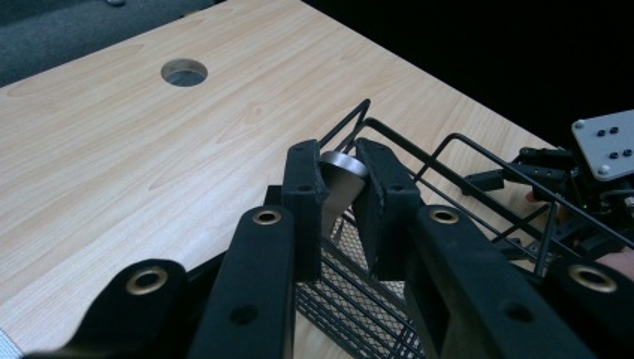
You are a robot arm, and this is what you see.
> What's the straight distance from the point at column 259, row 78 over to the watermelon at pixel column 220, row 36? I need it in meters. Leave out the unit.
Watermelon not found
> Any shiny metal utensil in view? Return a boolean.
True
